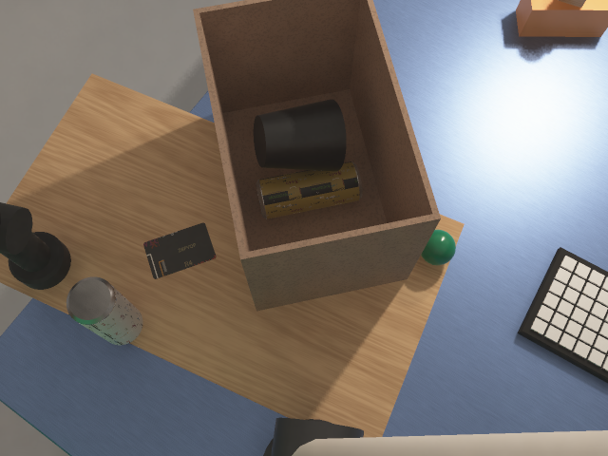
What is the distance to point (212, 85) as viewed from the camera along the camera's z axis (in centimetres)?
68.0

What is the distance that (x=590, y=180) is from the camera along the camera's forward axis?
2.900 ft

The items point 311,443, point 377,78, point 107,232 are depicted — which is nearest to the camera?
point 311,443

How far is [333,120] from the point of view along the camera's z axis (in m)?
0.767

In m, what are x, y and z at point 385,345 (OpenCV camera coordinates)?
(0.102, 0.148, 0.804)

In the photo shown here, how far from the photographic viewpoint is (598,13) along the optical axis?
0.917 m

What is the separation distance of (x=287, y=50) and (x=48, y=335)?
18.56 inches

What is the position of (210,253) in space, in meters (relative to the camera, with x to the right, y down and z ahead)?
(-0.124, 0.033, 0.845)

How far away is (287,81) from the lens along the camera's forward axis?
0.876 meters

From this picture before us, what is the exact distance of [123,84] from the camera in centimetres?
173.0

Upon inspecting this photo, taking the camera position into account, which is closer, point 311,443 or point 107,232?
point 311,443

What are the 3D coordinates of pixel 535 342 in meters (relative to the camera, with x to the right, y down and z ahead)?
(0.290, 0.144, 0.801)

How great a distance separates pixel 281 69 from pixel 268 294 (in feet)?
0.996

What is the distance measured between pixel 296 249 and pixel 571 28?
2.000 ft

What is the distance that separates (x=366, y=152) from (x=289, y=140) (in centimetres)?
17.2

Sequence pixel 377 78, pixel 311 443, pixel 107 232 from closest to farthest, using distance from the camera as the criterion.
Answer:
pixel 311 443, pixel 377 78, pixel 107 232

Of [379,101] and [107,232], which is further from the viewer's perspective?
[107,232]

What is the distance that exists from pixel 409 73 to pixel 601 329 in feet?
1.443

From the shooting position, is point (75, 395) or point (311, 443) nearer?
point (311, 443)

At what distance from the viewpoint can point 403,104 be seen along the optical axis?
67.2 centimetres

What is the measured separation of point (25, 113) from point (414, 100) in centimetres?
119.2

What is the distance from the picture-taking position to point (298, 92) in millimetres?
909

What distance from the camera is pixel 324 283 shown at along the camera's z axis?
763 mm
